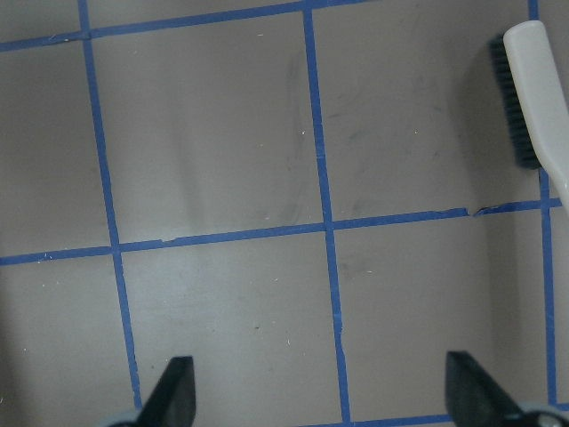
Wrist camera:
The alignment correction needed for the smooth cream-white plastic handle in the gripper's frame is 0.218m to the right and 0.183m up.
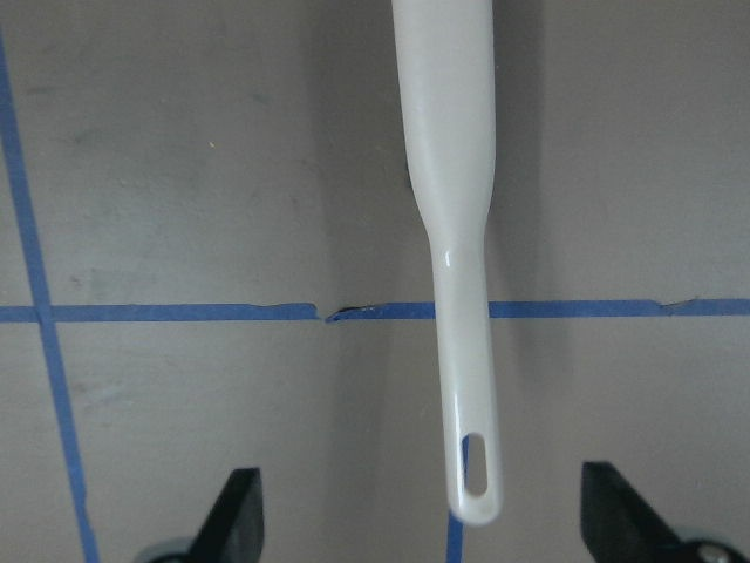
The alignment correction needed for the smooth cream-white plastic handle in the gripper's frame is 0.014m to the right and 0.151m up.
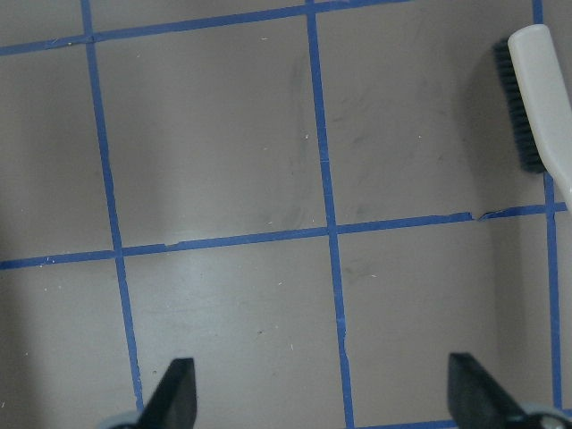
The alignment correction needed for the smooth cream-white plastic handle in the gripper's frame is 0.218m to the right and 0.186m up.
